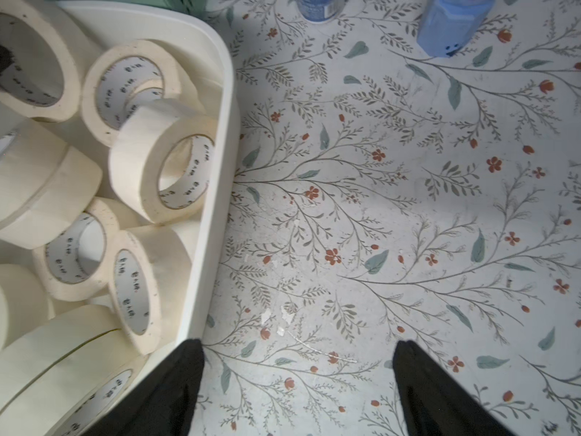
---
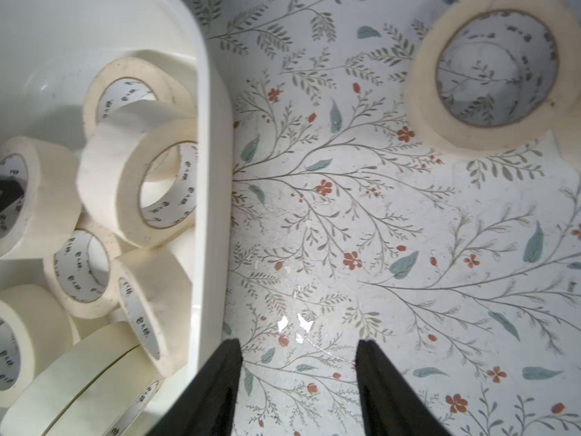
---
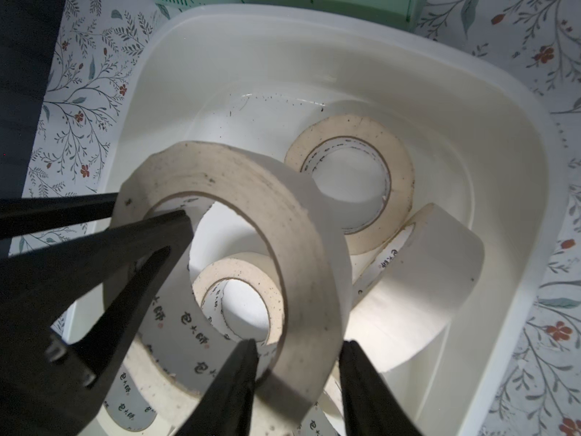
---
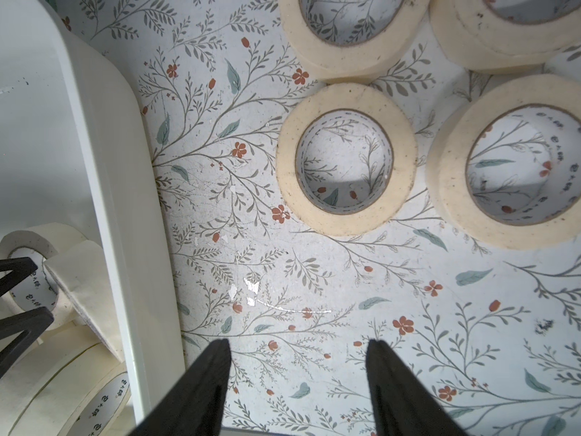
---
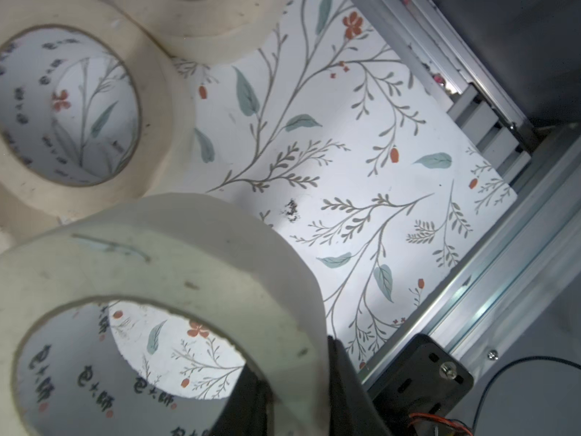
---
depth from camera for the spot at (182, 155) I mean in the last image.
~17.0 centimeters
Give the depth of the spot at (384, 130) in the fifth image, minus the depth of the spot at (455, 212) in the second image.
-3.9 centimeters
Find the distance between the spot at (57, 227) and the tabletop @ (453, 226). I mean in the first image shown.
~44.0 centimeters
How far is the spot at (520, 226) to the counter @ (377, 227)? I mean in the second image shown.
~12.4 centimeters
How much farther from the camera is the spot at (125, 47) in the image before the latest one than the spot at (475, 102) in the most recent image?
6.2 centimeters
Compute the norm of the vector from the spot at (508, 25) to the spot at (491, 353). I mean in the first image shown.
~35.7 centimeters
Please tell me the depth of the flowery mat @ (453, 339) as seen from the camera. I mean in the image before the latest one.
~23.4 centimeters
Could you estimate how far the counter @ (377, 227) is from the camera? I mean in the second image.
~24.4 centimeters
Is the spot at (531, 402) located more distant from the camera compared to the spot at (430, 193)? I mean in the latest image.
Yes
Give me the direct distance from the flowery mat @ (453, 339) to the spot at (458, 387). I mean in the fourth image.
~4.9 centimeters
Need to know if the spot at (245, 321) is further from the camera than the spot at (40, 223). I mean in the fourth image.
No
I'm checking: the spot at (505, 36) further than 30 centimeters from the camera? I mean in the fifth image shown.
No
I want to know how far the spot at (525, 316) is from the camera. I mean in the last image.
~22.1 centimeters
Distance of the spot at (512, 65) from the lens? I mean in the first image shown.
~27.8 centimeters
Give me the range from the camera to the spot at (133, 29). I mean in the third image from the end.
~34.1 centimeters
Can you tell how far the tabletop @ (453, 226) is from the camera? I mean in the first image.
~27.1 centimeters
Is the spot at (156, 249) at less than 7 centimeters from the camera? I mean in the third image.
No
